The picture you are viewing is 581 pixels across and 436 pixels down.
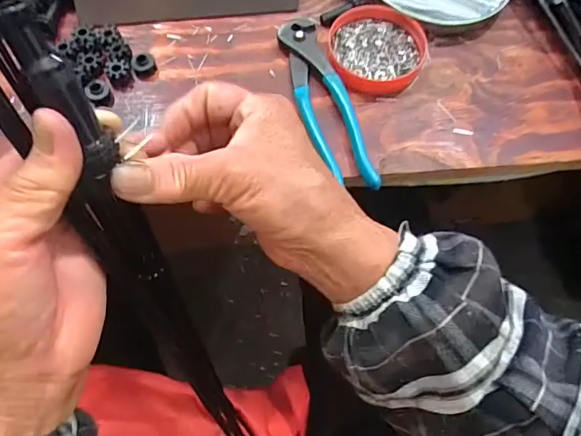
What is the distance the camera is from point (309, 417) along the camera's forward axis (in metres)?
0.489

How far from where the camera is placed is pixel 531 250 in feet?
3.682

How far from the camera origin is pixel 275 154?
0.227 meters

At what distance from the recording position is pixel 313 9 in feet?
1.355

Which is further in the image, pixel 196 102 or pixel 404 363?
pixel 196 102

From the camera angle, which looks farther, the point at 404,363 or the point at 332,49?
the point at 332,49

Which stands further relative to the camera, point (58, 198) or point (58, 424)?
point (58, 424)

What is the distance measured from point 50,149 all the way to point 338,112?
236mm

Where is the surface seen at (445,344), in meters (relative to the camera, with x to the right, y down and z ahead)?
(0.070, 0.057, 0.210)

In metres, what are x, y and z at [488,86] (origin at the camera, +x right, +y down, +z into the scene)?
(0.166, -0.110, 0.385)

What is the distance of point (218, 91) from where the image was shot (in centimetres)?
25.4

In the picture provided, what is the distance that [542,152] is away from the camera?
14.10 inches

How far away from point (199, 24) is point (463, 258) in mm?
311

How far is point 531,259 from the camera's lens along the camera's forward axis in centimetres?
112.7

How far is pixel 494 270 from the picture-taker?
215 mm

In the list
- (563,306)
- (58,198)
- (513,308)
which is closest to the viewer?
(58,198)

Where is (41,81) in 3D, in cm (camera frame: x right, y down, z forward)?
(-9.6, -5.2, 17.7)

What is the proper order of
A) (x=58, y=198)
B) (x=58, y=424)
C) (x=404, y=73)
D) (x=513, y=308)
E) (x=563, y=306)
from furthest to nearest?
(x=563, y=306) → (x=404, y=73) → (x=513, y=308) → (x=58, y=424) → (x=58, y=198)

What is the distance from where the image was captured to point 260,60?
0.391 meters

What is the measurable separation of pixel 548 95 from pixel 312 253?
28.0cm

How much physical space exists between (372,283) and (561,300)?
3.470ft

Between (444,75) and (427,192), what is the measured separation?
0.759 meters

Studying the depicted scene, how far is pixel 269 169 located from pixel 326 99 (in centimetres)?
17.4
